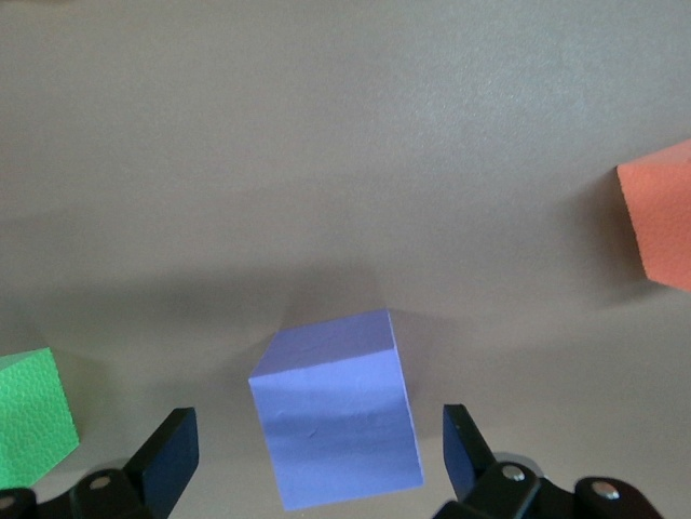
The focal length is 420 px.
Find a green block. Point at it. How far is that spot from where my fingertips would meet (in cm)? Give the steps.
Where the fingertips would meet: at (320, 413), depth ≈ 16.4 cm
Green block: at (39, 437), depth ≈ 21.2 cm
Forward = object depth − fingertip depth = 21.2 − 16.4 = 4.8 cm
Right of the fingertips ≈ -14.8 cm
Down from the fingertips ≈ 3.1 cm
Straight-line distance = √(forward² + right² + down²) = √(4.8² + (-14.8)² + 3.1²) = 15.9 cm
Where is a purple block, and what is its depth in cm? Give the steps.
Position in the image: (327, 384)
Opposite edges: (262, 427), (406, 396)
Span in pixels = √((406 − 262)² + (427 − 396)²) = 147 px
Physical span ≈ 5.8 cm
Depth = focal length × physical span ÷ span in pixels = 420 × 5.8 ÷ 147 = 16.6 cm
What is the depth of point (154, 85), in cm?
20.3
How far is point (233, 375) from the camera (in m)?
0.225
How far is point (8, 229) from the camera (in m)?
0.217
